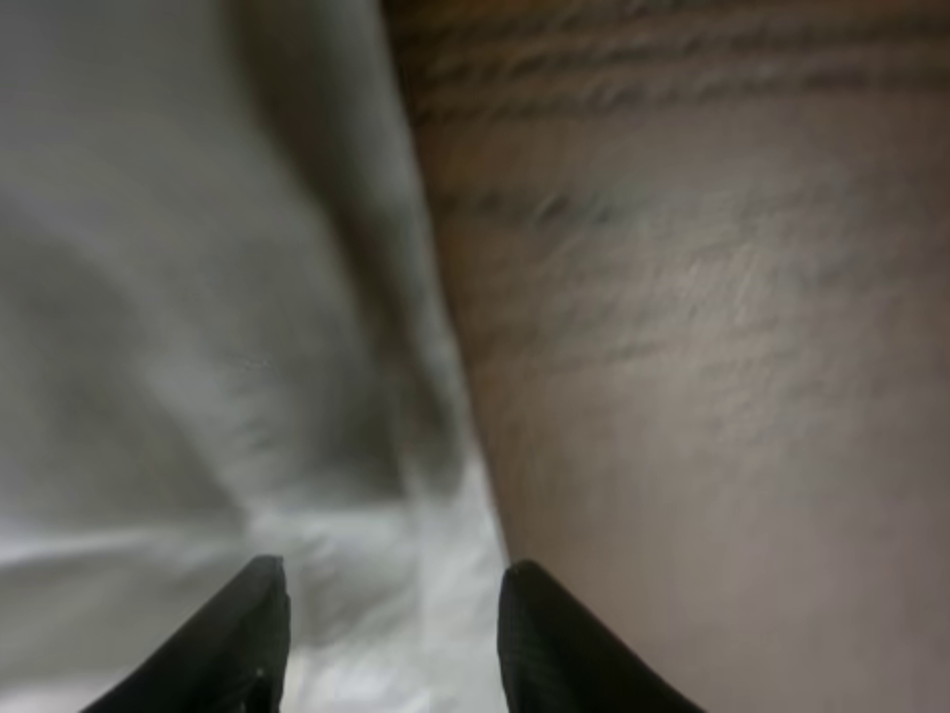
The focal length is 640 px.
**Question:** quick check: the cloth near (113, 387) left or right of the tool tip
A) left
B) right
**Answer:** A) left

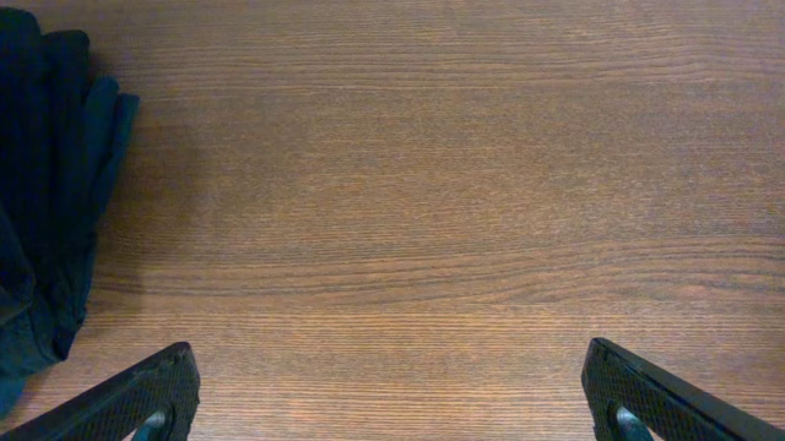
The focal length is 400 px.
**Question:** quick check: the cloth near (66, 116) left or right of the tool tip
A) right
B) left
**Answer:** B) left

